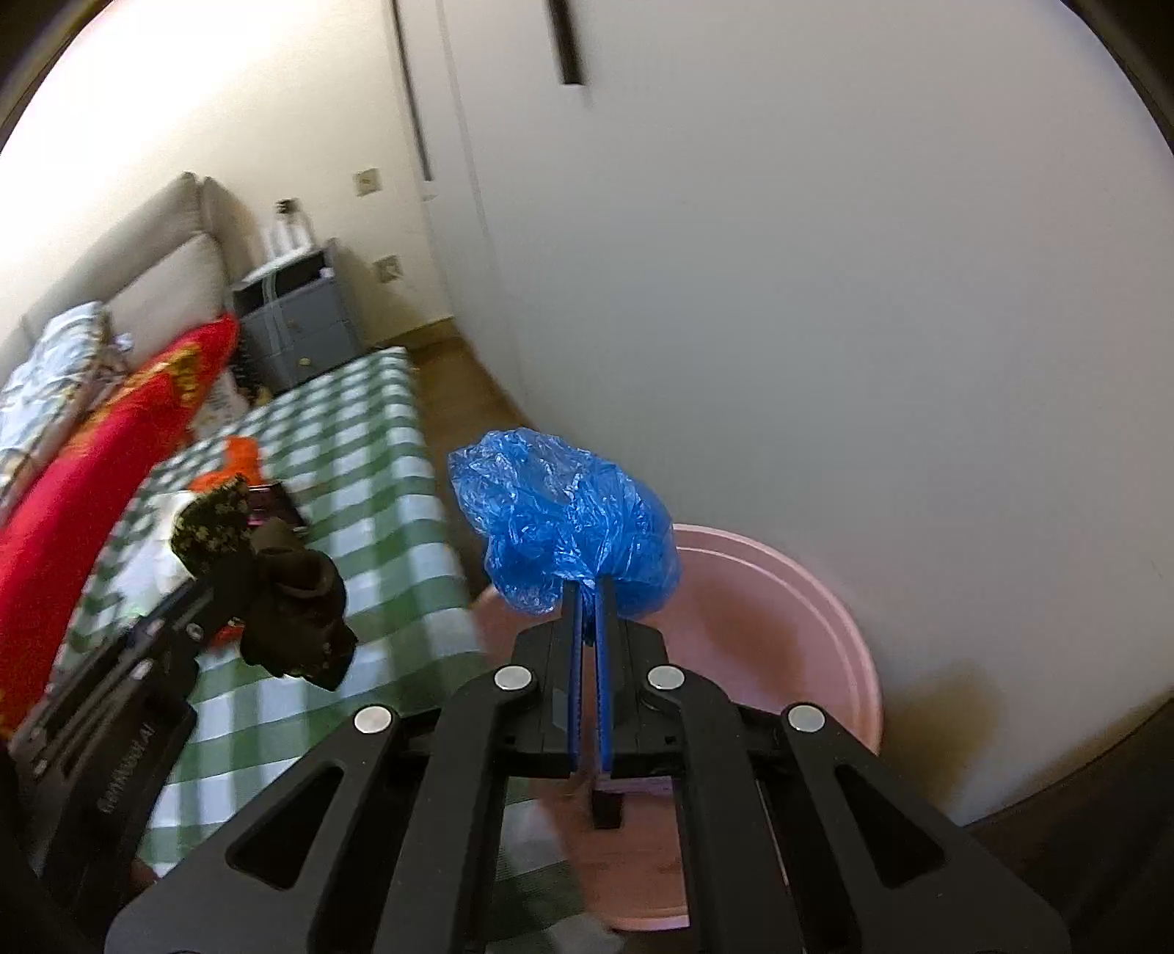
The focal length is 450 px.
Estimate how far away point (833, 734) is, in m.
0.060
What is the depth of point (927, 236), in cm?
10.9
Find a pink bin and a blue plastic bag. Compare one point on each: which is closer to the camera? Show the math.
Pink bin: at (748, 617), depth ≈ 29.2 cm
Blue plastic bag: at (556, 511), depth ≈ 13.2 cm
Comparison: 13.2 < 29.2
Answer: blue plastic bag
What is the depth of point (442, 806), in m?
0.048
